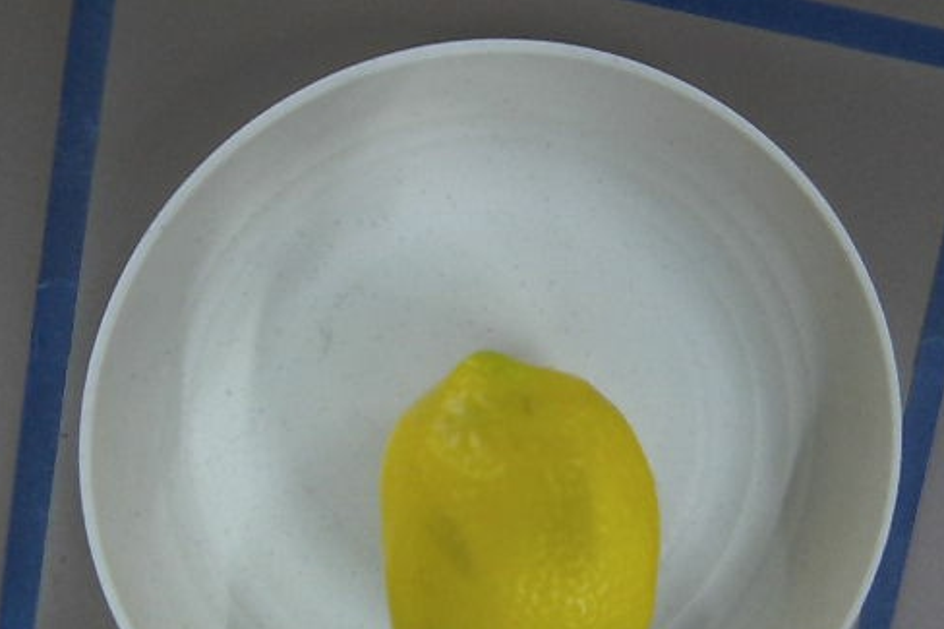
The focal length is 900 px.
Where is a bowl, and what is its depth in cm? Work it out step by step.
Position in the image: (554, 204)
Opposite edges: (82, 421), (898, 421)
Span in the image = 898 - 82 = 816 px
Physical span ~ 19.4 cm
Depth = focal length * physical span / span in the image = 900 * 19.4 / 816 = 21.4 cm
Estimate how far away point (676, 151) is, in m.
0.219
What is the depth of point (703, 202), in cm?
22.5
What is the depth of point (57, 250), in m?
0.226
